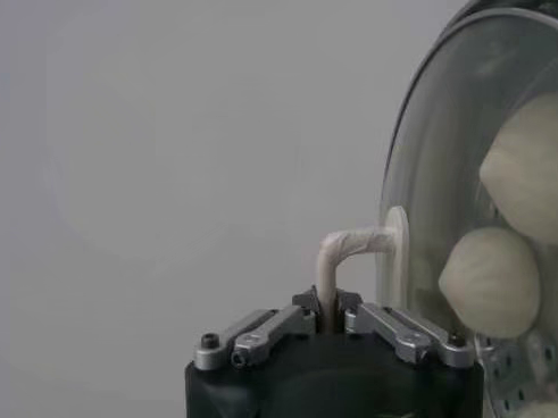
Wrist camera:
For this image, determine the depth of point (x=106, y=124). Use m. 0.557 m
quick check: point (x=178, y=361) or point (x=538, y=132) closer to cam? point (x=538, y=132)
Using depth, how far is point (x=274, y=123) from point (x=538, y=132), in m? 0.397 m
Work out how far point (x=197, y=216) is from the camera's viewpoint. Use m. 0.545 m
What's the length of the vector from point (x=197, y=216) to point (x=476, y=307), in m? 0.400 m
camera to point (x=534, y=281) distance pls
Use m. 0.221 m
